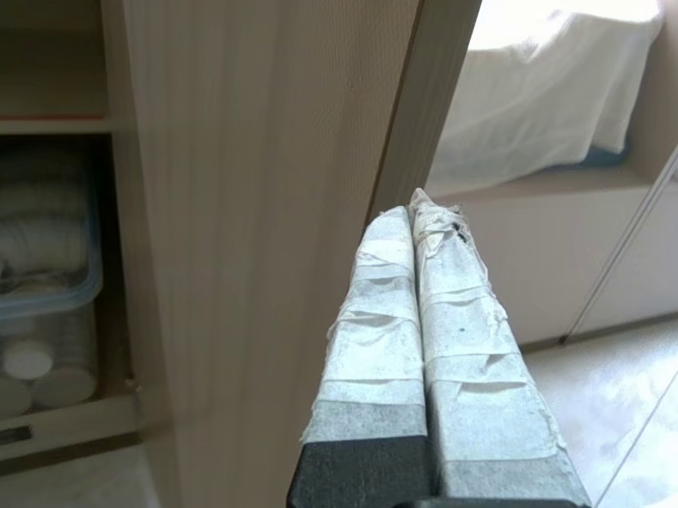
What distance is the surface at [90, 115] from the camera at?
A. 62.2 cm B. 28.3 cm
A
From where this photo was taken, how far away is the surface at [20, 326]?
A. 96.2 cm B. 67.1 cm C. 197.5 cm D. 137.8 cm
B
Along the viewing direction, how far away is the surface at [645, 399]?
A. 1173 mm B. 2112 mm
A
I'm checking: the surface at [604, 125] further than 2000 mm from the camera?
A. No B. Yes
A
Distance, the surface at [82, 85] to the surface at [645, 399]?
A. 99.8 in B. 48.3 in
B
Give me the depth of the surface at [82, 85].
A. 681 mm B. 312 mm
A
